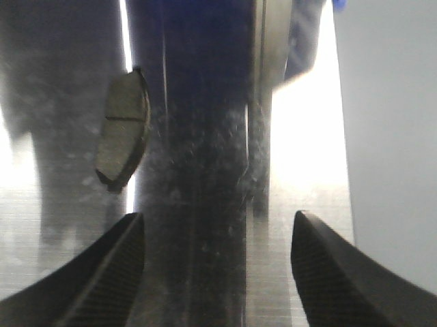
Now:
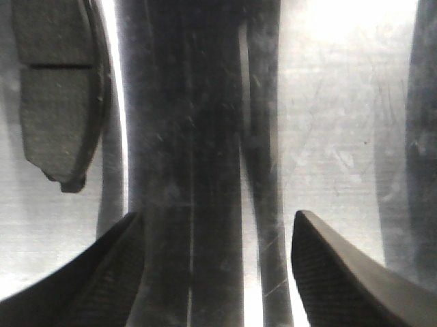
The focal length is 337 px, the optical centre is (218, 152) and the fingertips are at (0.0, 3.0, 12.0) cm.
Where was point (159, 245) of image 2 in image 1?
[162, 231]
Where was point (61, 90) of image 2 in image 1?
[124, 130]
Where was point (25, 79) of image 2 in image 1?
[105, 125]
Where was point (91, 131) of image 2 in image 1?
[135, 153]
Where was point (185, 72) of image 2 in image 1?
[191, 127]
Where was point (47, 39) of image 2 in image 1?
[122, 106]
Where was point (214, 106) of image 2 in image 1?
[205, 145]
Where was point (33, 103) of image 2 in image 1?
[106, 136]
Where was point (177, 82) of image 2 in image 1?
[186, 132]
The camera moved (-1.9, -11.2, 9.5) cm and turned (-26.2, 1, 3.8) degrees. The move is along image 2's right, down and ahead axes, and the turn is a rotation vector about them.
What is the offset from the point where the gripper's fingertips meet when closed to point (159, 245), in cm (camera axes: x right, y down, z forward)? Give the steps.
Same point in image 1: (162, 231)
Lens distortion: small
With the camera's turn undone = (162, 231) rotated by (26.2, -1, -3.8) degrees = (156, 78)
Disparity in y = 78 - 245 = -167 px
Pixels from centre = 78 - 152 = -74 px
Depth = (focal length * move down - pixels from centre * move ahead) / disparity = (337 * (-11.2) - (-74) * 9.5) / (-167) = (-3774.4 - (-703)) / (-167) = -3071.4 / (-167) = 18.4 cm
Right of the camera = (x - centre x) * depth / focal length = (159 - 218) * 18.4 / 337 = -3.2 cm
Down from the camera = (y - centre y) * depth / focal length = (245 - 152) * 18.4 / 337 = 5.1 cm
Offset = (right, down, depth) - fingertips = (-3.2, 5.1, 18.4) - (0.0, 3.0, 12.0) = (-3.2, 2.1, 6.4) cm
Would closing now pinch that exact spot? no
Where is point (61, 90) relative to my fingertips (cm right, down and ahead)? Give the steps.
Same point in image 1: (124, 130)
Lens distortion: small
With the camera's turn undone = (124, 130) rotated by (26.2, -1, -3.8) degrees = (96, -34)
Disparity in y = -34 - 90 = -124 px
Pixels from centre = -34 - 152 = -186 px
Depth = (focal length * move down - pixels from centre * move ahead) / disparity = (337 * (-11.2) - (-186) * 9.5) / (-124) = (-3774.4 - (-1767)) / (-124) = -2007.4 / (-124) = 16.2 cm
Right of the camera = (x - centre x) * depth / focal length = (61 - 218) * 16.2 / 337 = -7.5 cm
Down from the camera = (y - centre y) * depth / focal length = (90 - 152) * 16.2 / 337 = -3.0 cm
Offset = (right, down, depth) - fingertips = (-7.5, -3.0, 16.2) - (0.0, 3.0, 12.0) = (-7.5, -6.0, 4.2) cm
Would closing now pinch that exact spot? no
